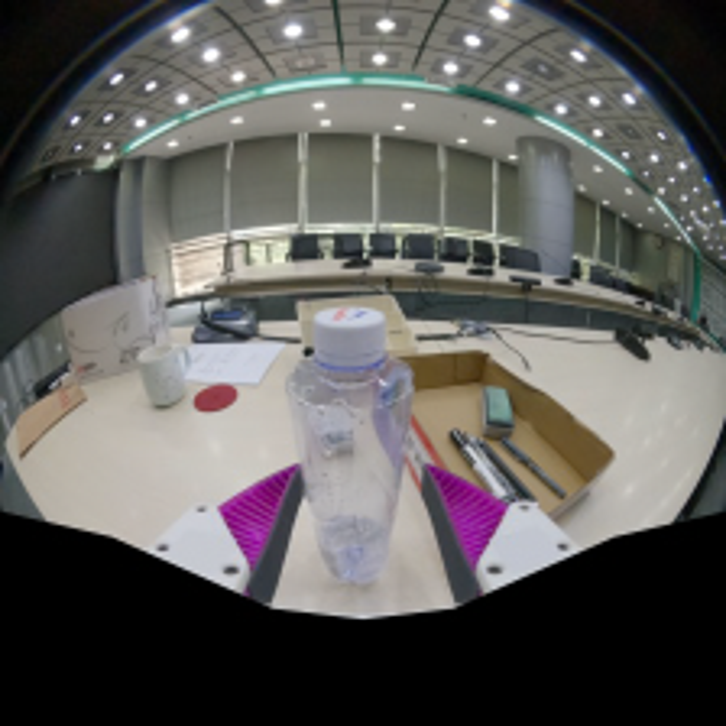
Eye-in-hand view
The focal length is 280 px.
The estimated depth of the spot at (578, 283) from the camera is 2.2 m.
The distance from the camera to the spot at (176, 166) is 3.5 m.
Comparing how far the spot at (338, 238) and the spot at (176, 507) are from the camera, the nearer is the spot at (176, 507).
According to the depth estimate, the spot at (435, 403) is 0.5 m from the camera.
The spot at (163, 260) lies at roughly 3.9 m from the camera.
